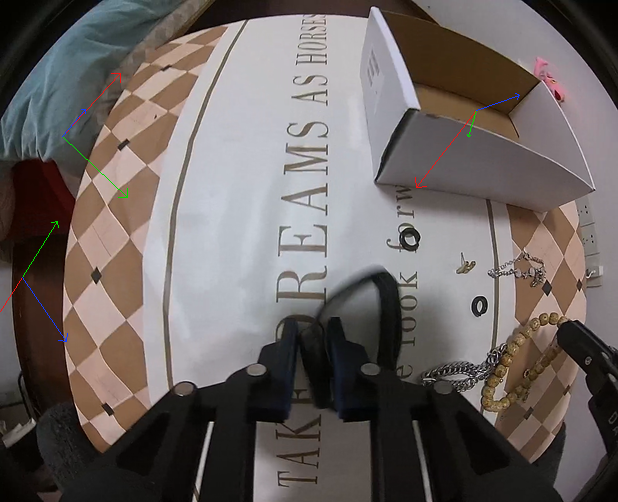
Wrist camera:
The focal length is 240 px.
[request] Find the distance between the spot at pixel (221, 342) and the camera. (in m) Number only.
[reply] 0.129
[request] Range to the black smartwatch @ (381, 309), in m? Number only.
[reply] 0.131
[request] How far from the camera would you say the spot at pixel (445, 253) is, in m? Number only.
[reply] 0.135
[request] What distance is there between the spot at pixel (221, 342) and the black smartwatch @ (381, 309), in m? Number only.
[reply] 0.096
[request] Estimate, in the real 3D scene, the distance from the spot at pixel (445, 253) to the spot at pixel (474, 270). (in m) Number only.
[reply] 0.027
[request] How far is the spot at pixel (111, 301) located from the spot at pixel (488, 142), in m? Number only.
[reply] 0.259
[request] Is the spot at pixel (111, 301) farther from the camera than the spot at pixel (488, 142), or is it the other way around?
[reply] spot at pixel (111, 301)
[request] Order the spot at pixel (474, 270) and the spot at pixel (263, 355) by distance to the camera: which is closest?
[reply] spot at pixel (263, 355)
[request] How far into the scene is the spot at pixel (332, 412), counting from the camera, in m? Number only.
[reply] 0.123
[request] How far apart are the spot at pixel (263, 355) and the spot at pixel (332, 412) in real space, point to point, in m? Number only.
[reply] 0.068
